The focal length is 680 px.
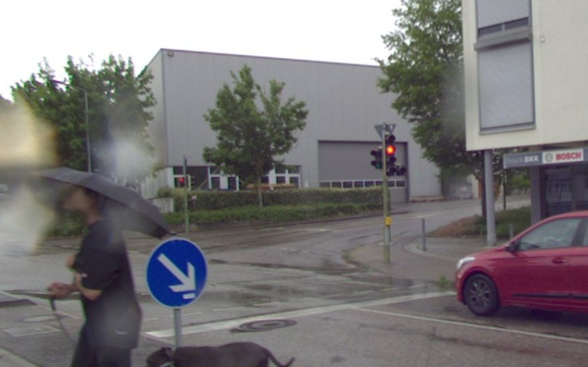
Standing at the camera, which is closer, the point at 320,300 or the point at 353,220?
the point at 320,300

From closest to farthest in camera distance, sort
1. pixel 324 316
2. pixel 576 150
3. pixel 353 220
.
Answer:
1. pixel 324 316
2. pixel 576 150
3. pixel 353 220

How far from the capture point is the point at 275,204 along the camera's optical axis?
4238 cm

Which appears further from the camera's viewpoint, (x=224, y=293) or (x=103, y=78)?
(x=103, y=78)

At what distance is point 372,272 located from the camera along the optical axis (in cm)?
1707

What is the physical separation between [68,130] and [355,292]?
30.3m

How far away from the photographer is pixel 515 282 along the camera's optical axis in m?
8.77

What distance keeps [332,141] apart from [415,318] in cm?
4461

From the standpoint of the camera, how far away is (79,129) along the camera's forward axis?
4214 cm

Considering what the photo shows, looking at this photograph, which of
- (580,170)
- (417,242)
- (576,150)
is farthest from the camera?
(417,242)

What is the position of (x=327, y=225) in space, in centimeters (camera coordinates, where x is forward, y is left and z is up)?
(3915, -199, -231)

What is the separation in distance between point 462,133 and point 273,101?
70.2ft

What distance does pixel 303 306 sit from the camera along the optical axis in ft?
37.2

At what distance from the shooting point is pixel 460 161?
2391 centimetres

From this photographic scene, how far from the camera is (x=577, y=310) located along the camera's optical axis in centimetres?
800

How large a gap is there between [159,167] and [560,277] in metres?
45.3

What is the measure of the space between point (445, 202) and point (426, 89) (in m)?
32.6

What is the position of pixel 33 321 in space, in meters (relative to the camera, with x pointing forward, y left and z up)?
(10.92, 3.82, -2.03)

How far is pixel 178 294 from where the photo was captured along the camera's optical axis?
46.0ft

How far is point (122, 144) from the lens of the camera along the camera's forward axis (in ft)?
138

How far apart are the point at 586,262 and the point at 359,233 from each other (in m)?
23.3

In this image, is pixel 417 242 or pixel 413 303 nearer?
pixel 413 303

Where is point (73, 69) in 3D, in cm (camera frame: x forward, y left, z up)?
(4235, 1244, 635)
